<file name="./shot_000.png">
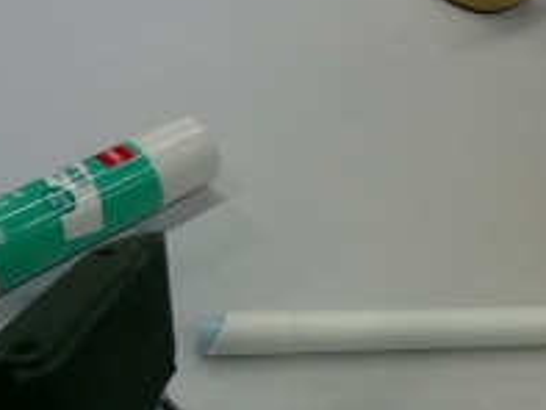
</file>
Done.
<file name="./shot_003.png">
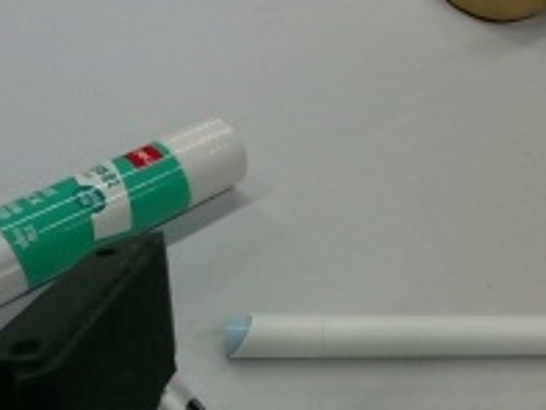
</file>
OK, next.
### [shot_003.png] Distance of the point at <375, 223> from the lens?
22.5 cm.

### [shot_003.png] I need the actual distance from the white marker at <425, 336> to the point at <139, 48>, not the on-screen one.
19.7 cm.

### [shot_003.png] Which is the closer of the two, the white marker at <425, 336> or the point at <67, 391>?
The point at <67, 391>.

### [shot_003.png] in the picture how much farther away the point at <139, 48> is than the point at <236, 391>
12.9 cm.

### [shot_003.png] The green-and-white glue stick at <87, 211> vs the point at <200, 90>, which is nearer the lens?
The green-and-white glue stick at <87, 211>.

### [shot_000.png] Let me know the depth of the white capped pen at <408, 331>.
18.1 cm.

